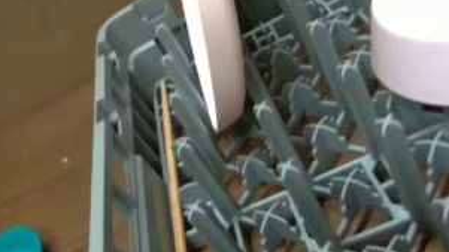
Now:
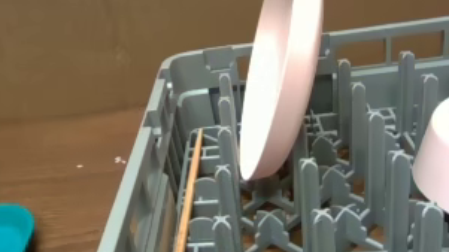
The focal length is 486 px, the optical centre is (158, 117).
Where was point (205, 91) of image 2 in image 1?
[151, 43]
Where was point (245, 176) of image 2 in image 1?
[214, 126]
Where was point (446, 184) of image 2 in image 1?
[404, 72]
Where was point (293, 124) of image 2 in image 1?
[233, 74]
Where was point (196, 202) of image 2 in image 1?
[179, 164]
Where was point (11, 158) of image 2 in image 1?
[0, 175]
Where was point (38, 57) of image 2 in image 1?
out of view
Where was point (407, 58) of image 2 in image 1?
out of view
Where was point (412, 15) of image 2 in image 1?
out of view
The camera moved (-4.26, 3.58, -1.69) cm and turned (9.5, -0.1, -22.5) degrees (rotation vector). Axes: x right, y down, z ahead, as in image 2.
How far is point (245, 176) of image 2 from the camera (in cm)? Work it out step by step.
Same point in image 1: (214, 126)
Lens distortion: small
With the camera's turn undone = (214, 126) rotated by (-9.5, 0.1, 22.5) degrees = (192, 227)
Shift in x = 192 - 245 = -53 px
Pixels from centre = 192 - 158 = 34 px
Depth = (focal length * move right - pixels from centre * move ahead) / shift = (486 * (-4.26) - 34 * (-1.69)) / (-53) = (-2070.36 - (-57.46)) / (-53) = -2012.9 / (-53) = 38.0 cm
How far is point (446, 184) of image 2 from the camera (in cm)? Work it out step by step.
Same point in image 1: (404, 72)
Lens distortion: small
With the camera's turn undone = (404, 72) rotated by (-9.5, 0.1, 22.5) degrees = (391, 250)
Shift in y = 250 - 184 = 66 px
Pixels from centre = 250 - 117 = 133 px
Depth = (focal length * move down - pixels from centre * move ahead) / shift = (486 * 3.58 - 133 * (-1.69)) / 66 = (1739.88 - (-224.77)) / 66 = 1964.65 / 66 = 29.8 cm
